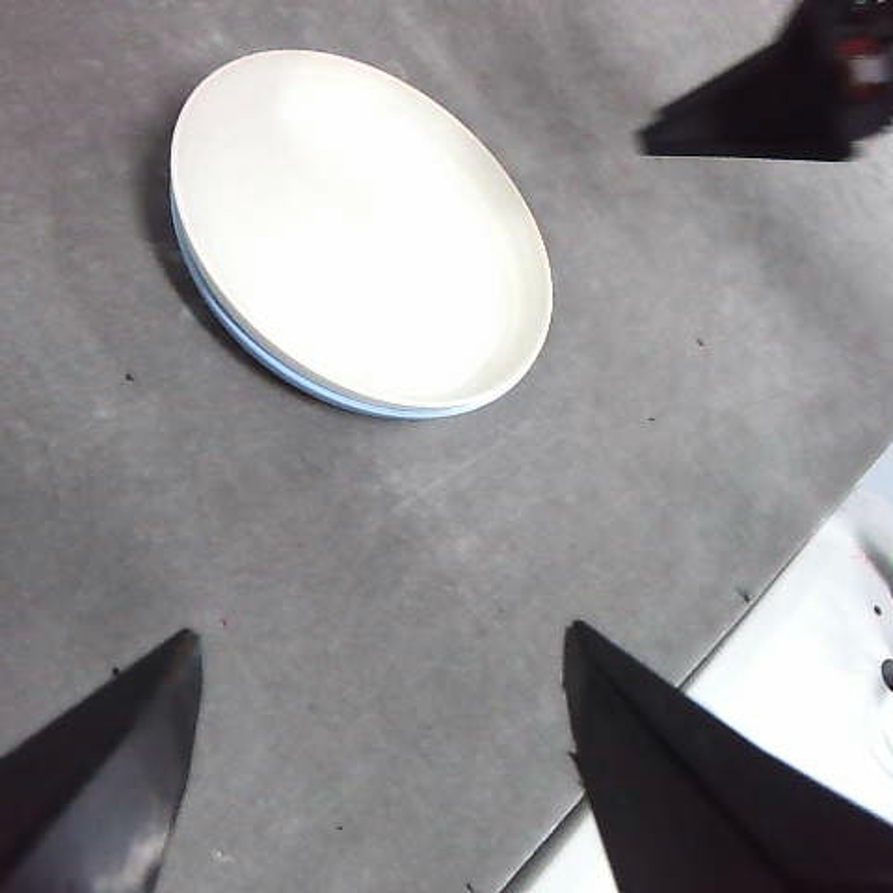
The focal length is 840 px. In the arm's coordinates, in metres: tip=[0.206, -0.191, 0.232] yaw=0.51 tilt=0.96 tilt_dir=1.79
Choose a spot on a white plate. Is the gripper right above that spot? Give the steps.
White plate: at (358, 231)
Going straight down, the gripper lands at: (163, 832)
Offset right in the image ~ 0.060 m
Offset up in the image ~ 0.290 m
Image right, in the arm's axes = (cos(yaw), sin(yaw)) = (cos(0.51), sin(0.51)) = (0.873, 0.488)
Image up, in the arm's axes = (-sin(yaw), cos(yaw)) = (-0.488, 0.873)
Move = offset right * image right + offset up * image up = 0.060 * (0.873, 0.488) + 0.290 * (-0.488, 0.873) = (-0.089, 0.282) m
Goal = tip + move = (0.206, -0.191) + (-0.089, 0.282) = (0.117, 0.091) m
Length of the move = sqrt((-0.089)**2 + 0.282**2) = 0.296 m
Lined up (within 0.02 m)? 0.296 >= 0.02, so no
